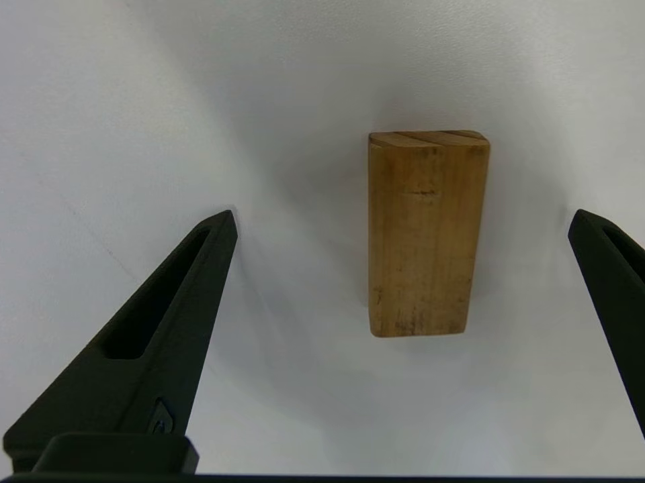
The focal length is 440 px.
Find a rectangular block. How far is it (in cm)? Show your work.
Pixel: (424, 235)
Edge pixels: (368, 233), (478, 233)
Size in the image = 478 - 368 = 110 px
True size ≈ 3.4 cm
Distance from the camera = focal length * true size / size in the image = 440 * 3.4 / 110 = 13.6 cm
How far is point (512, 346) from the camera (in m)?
0.192
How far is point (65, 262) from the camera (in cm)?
15.8
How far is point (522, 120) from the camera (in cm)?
15.0
